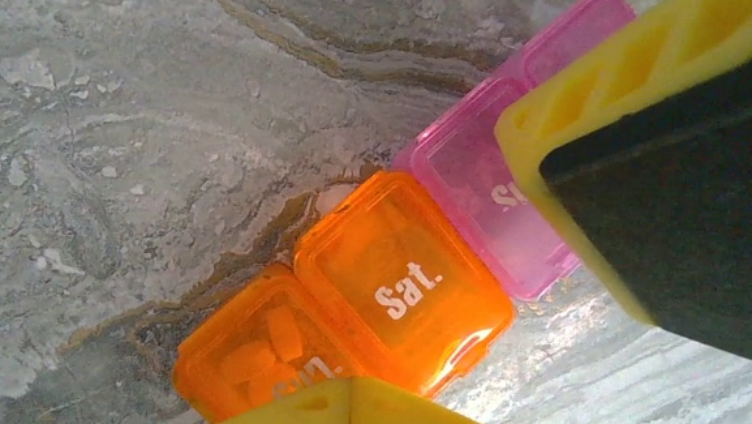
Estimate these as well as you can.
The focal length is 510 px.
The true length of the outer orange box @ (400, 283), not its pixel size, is 4.0 cm.
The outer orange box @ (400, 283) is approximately 2.9 cm in width.
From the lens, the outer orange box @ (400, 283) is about 9.5 cm away.
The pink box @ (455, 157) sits 9.6 cm from the camera.
